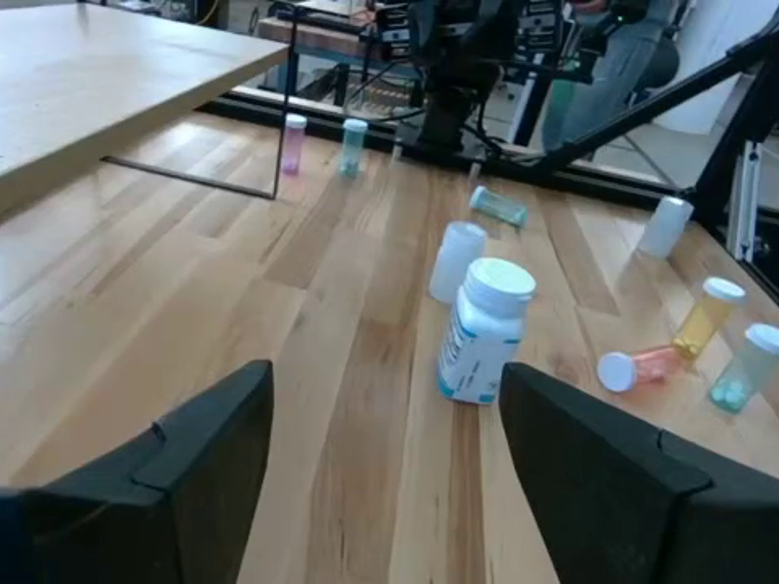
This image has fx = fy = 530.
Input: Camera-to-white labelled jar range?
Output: 30.1 centimetres.
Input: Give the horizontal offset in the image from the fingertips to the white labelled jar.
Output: Right 6.6 centimetres.
